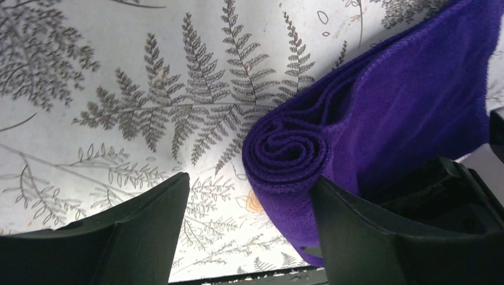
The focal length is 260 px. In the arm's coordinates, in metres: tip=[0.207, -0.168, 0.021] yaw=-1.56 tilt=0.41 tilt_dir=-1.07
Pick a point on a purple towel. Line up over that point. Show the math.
Purple towel: pixel (391, 113)
Going straight down, the gripper lands at: (248, 178)
Error right in the picture ≈ 0.107 m
Error up in the picture ≈ 0.016 m
Picture right, in the arm's axes = (cos(yaw), sin(yaw)) = (cos(-1.56), sin(-1.56)) = (0.011, -1.000)
Picture up, in the arm's axes = (-sin(yaw), cos(yaw)) = (1.000, 0.011)
Move = error right · picture right + error up · picture up = 0.107 · (0.011, -1.000) + 0.016 · (1.000, 0.011) = (0.017, -0.107) m
New position = tip + move = (0.207, -0.168) + (0.017, -0.107) = (0.224, -0.275) m
Distance to move = √(0.017² + (-0.107)²) = 0.108 m
Lined up before moving (within 0.02 m)? 0.108 ≥ 0.02, so no
